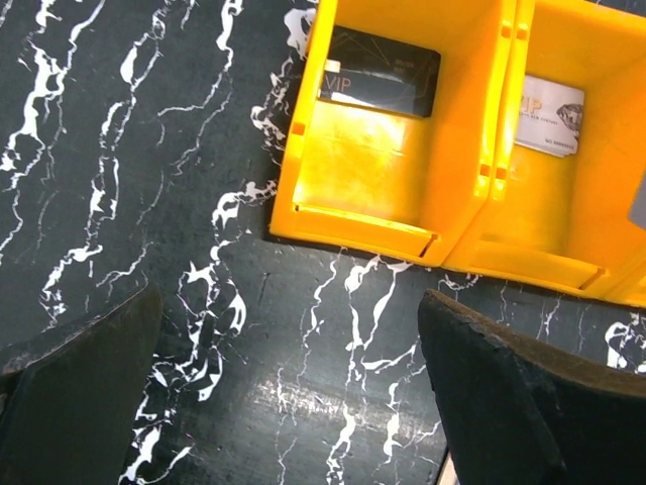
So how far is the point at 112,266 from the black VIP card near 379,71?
0.243m.

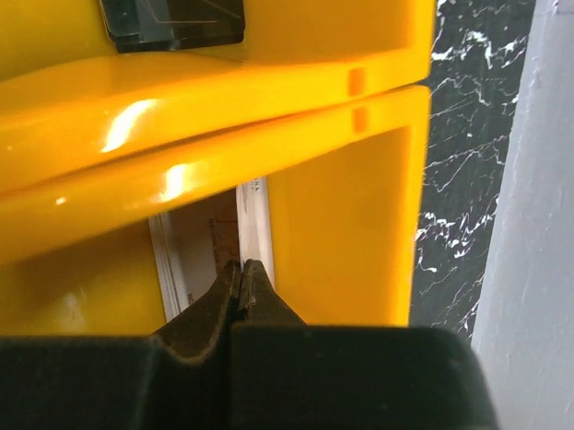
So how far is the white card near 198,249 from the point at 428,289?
0.258m.

